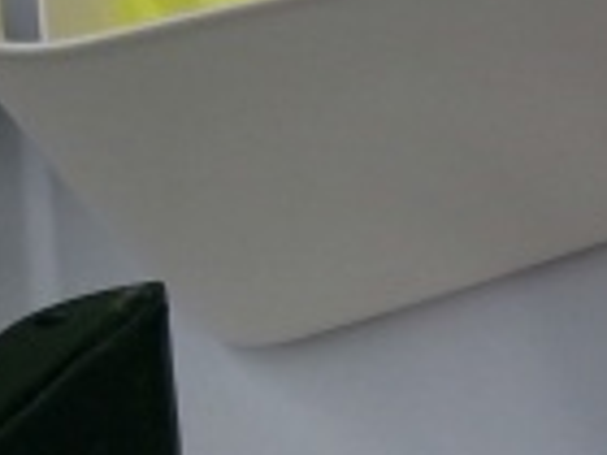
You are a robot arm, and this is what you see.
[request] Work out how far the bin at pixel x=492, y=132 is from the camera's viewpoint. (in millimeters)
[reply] 236 millimeters
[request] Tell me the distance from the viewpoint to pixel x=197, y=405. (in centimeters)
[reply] 31.3 centimeters
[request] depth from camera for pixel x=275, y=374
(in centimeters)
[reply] 31.2 centimeters
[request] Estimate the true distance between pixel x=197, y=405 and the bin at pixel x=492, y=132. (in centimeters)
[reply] 13.7 centimeters
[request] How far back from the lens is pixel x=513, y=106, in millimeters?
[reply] 228 millimeters
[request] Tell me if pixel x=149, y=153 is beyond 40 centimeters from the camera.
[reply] no
